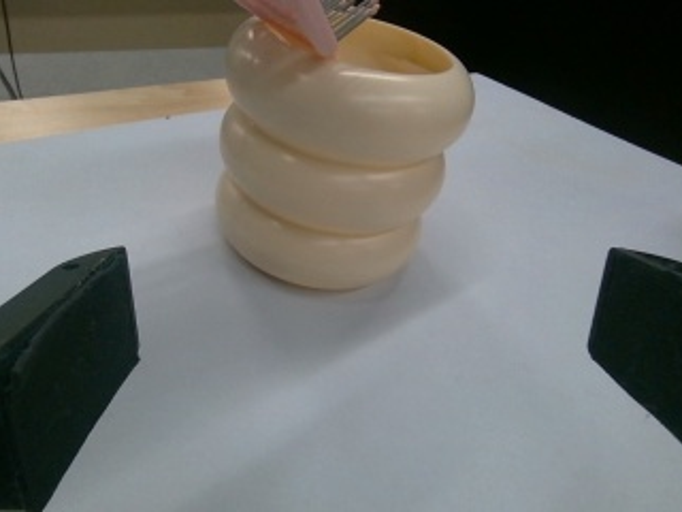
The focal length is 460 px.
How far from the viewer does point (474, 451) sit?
0.559 ft

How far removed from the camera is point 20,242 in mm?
197

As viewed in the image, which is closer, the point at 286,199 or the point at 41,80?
the point at 286,199

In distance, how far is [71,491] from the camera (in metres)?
0.129

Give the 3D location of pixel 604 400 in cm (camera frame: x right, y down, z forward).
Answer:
(11.2, 6.2, 20.4)

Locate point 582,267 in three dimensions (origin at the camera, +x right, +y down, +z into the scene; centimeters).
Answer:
(14.2, 0.7, 28.0)

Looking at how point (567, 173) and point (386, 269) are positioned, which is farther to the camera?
point (567, 173)

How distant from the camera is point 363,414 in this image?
0.171m

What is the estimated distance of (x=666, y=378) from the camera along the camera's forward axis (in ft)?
0.268

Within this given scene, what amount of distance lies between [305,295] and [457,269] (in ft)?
0.291

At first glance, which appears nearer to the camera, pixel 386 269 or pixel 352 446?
pixel 352 446

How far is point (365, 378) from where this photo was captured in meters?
0.184

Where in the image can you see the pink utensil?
(305,20)

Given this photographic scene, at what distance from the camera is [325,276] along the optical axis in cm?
20.2

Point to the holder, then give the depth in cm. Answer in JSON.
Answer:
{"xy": [342, 161], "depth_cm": 16.8}

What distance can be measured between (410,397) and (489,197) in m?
0.186

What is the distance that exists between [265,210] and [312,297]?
47 millimetres

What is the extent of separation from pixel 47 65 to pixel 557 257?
1.974 meters

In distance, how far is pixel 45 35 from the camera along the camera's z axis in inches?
46.30
